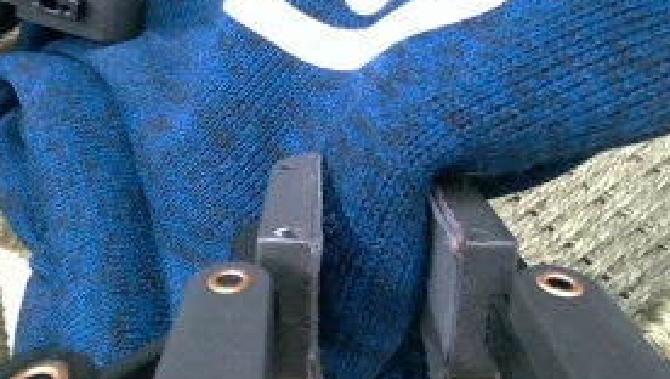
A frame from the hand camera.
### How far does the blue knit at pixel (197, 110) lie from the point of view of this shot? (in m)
0.143

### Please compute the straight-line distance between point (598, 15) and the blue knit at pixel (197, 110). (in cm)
10.1

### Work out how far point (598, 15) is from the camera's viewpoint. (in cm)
7.4

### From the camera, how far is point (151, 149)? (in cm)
15.1

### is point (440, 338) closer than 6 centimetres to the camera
No

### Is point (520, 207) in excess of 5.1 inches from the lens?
Yes

